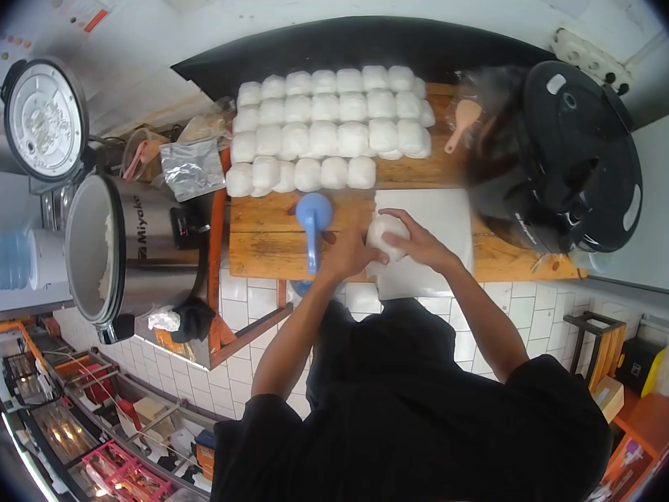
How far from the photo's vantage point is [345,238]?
45.2 cm

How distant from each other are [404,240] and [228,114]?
0.710 meters

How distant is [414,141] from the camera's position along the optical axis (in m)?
0.589

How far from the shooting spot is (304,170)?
672 mm

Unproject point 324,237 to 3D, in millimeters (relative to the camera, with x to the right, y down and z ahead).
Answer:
(-26, -34, 674)

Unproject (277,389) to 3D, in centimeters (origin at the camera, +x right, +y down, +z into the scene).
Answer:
(-9.1, 22.2, 36.5)

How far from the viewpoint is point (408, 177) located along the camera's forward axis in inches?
25.78

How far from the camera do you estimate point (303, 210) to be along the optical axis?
0.670 metres

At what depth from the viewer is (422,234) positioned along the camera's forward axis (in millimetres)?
451

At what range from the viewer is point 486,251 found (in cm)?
63.3

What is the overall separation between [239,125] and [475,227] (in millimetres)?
740

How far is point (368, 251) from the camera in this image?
0.463 m

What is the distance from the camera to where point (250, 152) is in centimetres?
64.7

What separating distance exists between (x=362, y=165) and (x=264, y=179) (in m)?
0.260

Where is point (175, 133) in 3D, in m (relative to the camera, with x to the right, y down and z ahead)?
(-0.569, -0.415, 0.722)
